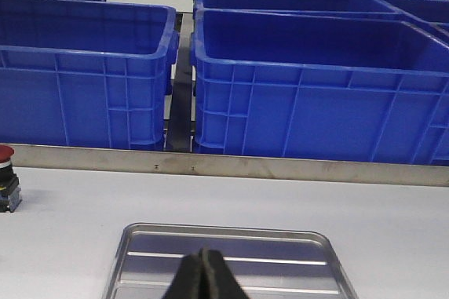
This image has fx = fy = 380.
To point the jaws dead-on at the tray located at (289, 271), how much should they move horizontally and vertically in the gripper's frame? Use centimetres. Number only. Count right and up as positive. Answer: 9.2, -15.6
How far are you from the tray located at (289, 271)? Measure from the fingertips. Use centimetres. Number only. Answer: 29.4
